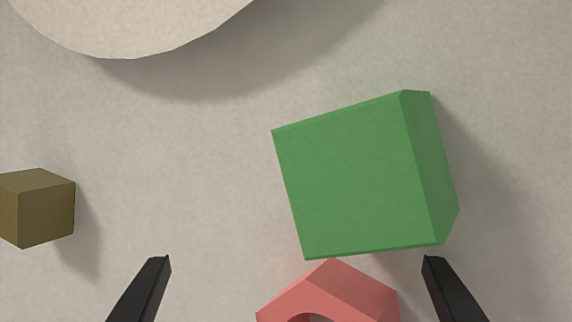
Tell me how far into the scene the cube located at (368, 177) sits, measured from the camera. About 9.2 cm.
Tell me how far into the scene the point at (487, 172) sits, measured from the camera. About 11.1 cm.
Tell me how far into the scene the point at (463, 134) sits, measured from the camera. About 11.2 cm.
